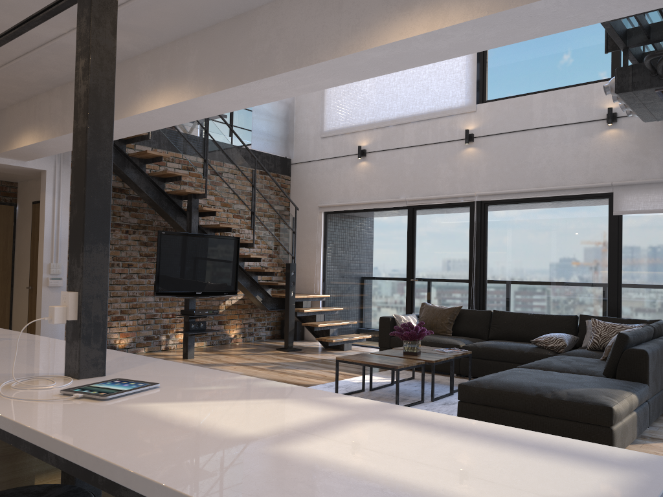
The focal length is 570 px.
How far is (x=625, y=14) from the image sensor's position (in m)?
2.46

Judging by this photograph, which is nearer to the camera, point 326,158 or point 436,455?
point 436,455

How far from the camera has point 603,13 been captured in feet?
8.04

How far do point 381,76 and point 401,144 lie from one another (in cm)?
110

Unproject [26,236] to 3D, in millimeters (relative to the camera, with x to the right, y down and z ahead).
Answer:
(-4033, -276, 7601)

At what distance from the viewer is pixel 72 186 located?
2.01 meters

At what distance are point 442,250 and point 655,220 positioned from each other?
256 cm

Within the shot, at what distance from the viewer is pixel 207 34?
12.3 ft

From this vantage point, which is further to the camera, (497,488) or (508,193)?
(508,193)

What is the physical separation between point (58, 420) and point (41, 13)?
1758 mm

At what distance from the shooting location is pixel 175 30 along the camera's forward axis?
3792mm

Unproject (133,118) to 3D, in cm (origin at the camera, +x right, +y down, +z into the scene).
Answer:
(-150, -105, 434)

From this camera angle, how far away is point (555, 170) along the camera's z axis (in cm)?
675

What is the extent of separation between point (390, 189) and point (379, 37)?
17.7 feet

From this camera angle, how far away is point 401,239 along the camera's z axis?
8155mm

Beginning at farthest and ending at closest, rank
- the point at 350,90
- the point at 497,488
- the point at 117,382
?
the point at 350,90 → the point at 117,382 → the point at 497,488

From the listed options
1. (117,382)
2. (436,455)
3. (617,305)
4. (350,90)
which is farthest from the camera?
(350,90)

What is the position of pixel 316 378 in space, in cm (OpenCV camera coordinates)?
(-16, 124, 588)

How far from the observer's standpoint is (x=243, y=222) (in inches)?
342

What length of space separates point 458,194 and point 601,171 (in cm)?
174

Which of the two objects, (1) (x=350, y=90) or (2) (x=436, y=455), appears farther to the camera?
(1) (x=350, y=90)

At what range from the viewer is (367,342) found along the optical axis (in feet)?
27.8

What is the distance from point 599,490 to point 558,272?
615 cm
